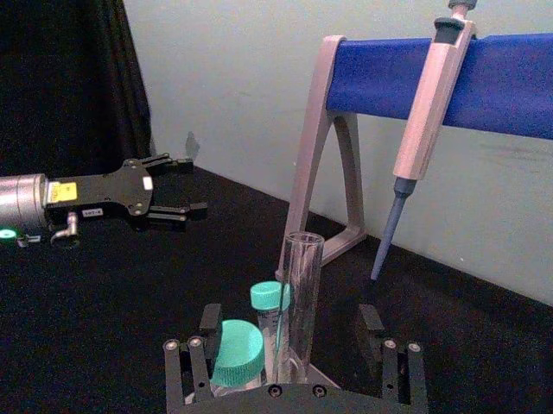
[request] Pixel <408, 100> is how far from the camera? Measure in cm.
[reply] About 29.6 cm from the camera.
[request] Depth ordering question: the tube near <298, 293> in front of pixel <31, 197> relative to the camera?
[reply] yep
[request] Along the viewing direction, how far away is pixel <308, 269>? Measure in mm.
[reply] About 152 mm from the camera.
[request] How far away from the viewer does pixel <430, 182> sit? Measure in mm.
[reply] About 431 mm from the camera.
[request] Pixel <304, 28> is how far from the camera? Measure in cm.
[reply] 49.3 cm or so.
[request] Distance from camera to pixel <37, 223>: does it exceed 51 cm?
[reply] nope
